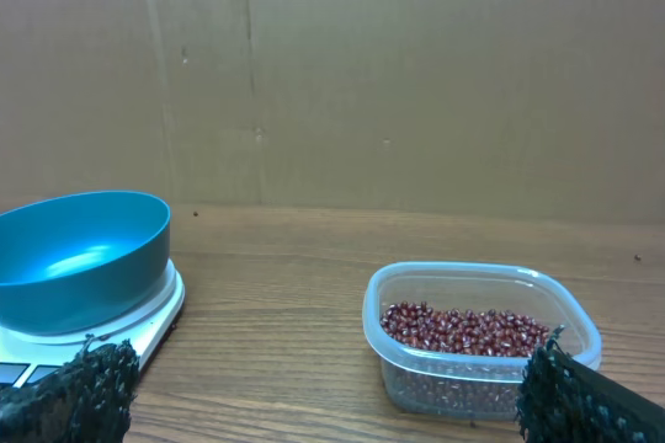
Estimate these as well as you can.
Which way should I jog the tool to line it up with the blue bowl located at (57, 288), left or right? From what I can see, left.
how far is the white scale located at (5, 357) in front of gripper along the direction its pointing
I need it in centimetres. Around 16.6 centimetres forward.
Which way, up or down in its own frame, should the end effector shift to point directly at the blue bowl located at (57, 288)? Move the gripper down.
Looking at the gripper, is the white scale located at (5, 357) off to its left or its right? Left, as far as I can tell.
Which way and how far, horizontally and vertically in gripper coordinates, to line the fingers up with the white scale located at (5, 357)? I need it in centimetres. You'd move 26.1 centimetres left and 15.8 centimetres down.
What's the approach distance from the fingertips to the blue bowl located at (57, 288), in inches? About 6.4 inches, forward only.
